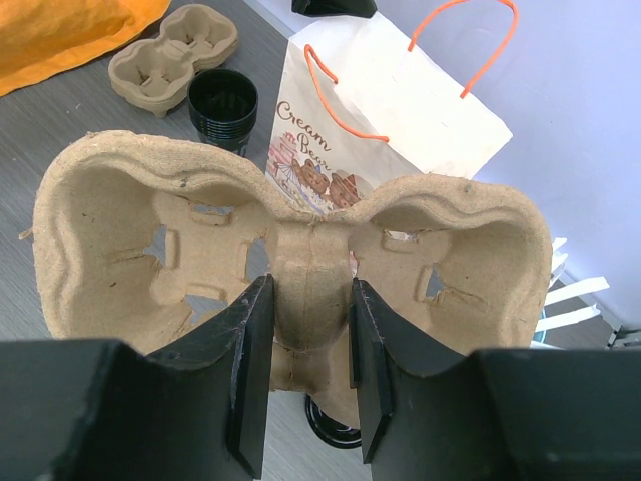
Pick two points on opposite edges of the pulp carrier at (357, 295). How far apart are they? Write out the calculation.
Physical size ≈ 20.4 cm
Opposite edges: (33, 250), (537, 321)
Apparent size = √((537 − 33)² + (321 − 250)²) = 509 px
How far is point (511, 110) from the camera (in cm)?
57.1
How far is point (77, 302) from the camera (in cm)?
15.9
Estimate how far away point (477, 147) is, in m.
0.383
